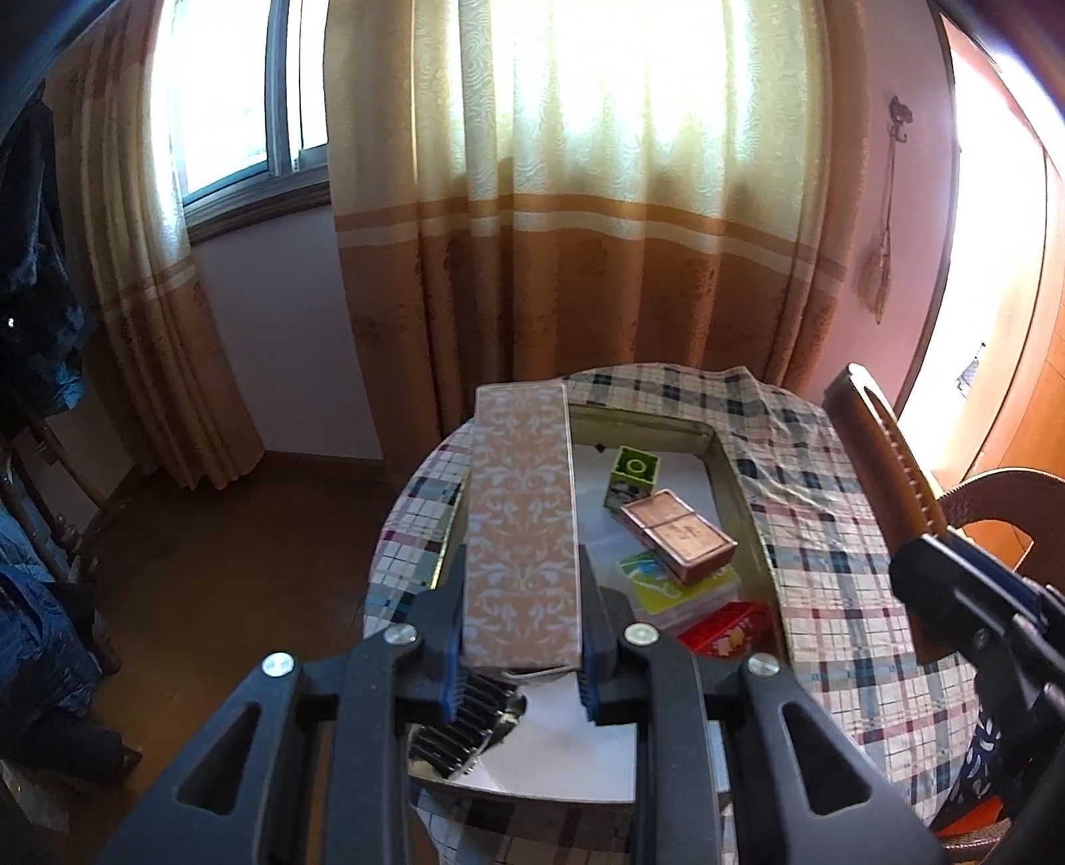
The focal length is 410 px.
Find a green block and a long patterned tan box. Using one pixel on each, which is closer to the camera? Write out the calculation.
Green block: pixel (634, 472), depth ≈ 27.6 cm
Long patterned tan box: pixel (523, 593), depth ≈ 8.2 cm
Comparison: 8.2 < 27.6
Closer to the camera: long patterned tan box
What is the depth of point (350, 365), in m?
0.95
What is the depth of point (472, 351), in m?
0.78
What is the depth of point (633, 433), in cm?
34.3
